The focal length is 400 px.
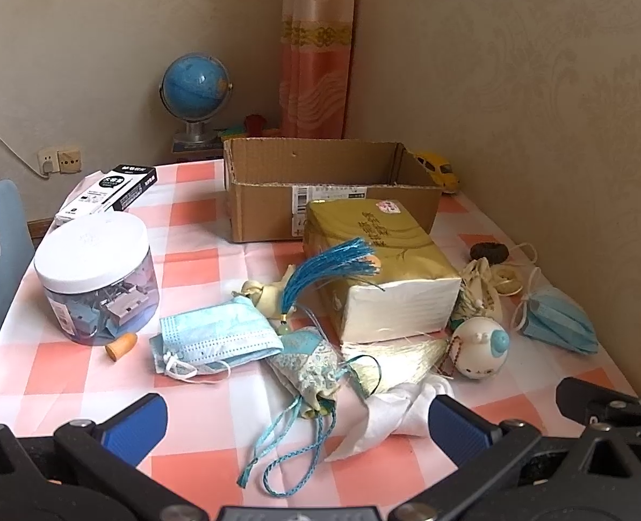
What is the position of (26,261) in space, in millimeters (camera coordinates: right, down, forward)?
(-736, -18, 815)

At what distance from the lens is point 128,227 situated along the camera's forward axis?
1.026 feet

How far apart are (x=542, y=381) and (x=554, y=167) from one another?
0.260m

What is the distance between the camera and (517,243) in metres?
0.491

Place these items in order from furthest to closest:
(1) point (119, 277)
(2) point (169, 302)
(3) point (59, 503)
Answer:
(2) point (169, 302) → (1) point (119, 277) → (3) point (59, 503)

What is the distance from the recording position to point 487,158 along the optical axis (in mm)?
537

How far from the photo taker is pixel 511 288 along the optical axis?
1.248 feet

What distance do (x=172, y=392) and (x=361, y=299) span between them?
0.152 metres

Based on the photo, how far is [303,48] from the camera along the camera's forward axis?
898mm

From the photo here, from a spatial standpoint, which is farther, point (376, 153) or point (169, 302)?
point (376, 153)

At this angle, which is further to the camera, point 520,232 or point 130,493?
point 520,232

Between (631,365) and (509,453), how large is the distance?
0.369m

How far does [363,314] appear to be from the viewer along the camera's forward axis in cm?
29.7

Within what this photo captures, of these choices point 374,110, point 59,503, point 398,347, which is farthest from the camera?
point 374,110

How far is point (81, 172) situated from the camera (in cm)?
128.5

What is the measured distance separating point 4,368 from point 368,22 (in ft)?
3.186

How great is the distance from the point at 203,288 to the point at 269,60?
1.175 meters

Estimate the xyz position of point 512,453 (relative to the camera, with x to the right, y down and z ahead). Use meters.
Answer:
(0.044, 0.042, 0.075)

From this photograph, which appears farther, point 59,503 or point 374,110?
point 374,110

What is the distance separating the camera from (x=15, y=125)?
1.085 metres

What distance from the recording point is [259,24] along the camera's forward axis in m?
1.193

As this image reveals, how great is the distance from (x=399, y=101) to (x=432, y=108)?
0.125m

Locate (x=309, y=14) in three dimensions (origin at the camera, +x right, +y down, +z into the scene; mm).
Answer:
(-19, -603, 845)
